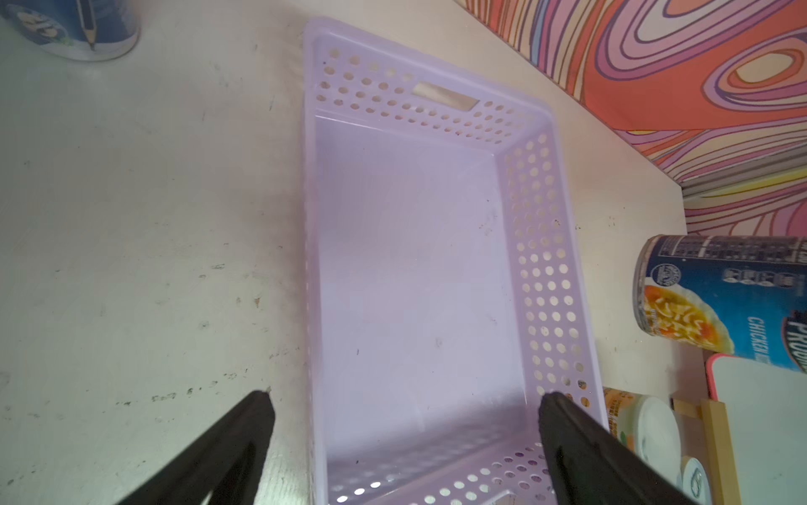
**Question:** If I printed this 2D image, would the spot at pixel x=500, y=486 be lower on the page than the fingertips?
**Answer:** Yes.

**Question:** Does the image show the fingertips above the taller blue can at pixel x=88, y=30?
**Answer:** No.

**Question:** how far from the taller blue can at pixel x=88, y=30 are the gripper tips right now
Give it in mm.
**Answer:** Around 268 millimetres to the taller blue can at pixel x=88, y=30.

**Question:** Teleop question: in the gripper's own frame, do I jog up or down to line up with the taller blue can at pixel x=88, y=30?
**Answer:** In the tool frame, the vertical direction toward the taller blue can at pixel x=88, y=30 is up.

